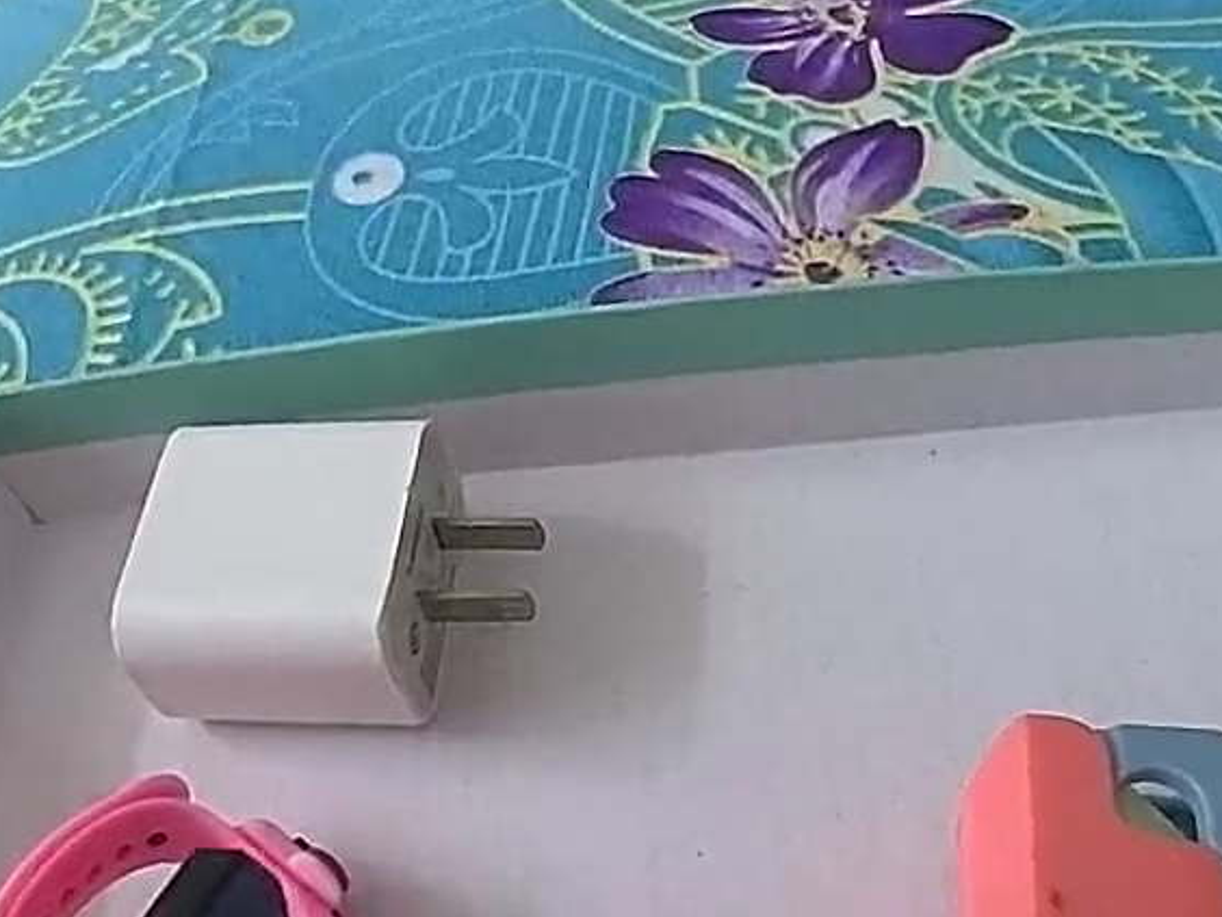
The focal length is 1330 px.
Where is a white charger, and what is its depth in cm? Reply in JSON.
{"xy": [297, 560], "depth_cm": 16.9}
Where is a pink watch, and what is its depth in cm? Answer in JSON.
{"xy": [152, 824], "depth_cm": 15.2}
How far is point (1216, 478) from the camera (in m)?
0.202
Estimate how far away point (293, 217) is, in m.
0.247
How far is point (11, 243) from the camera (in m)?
0.248
